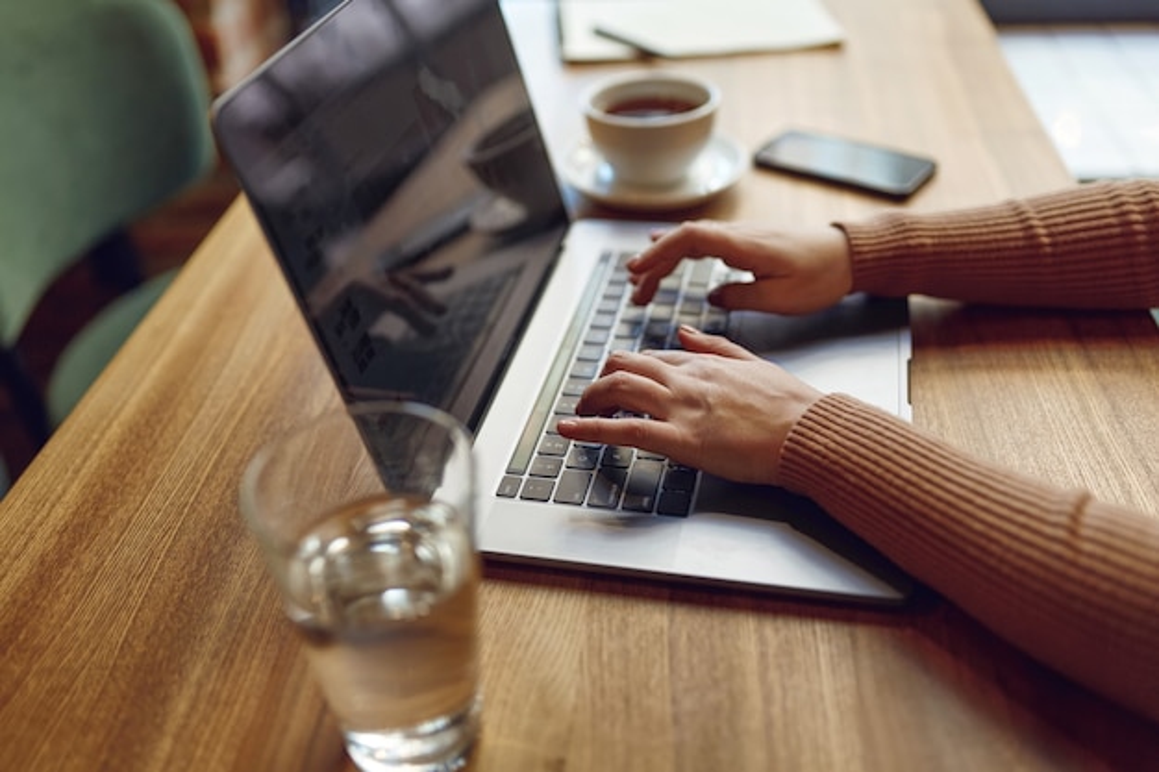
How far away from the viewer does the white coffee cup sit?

125.4 cm.

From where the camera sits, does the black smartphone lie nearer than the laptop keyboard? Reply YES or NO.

NO.

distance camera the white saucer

127.7 cm.

